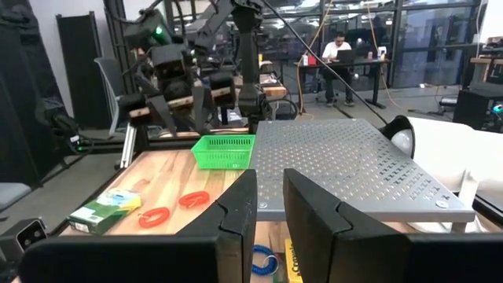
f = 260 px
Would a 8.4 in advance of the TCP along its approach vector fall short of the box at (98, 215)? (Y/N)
Y
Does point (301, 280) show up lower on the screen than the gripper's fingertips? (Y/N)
Y.
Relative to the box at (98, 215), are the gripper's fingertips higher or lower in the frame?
The gripper's fingertips are higher in the frame.
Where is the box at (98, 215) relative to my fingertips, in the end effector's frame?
Move the gripper 274 mm to the left, 220 mm down and 268 mm forward.
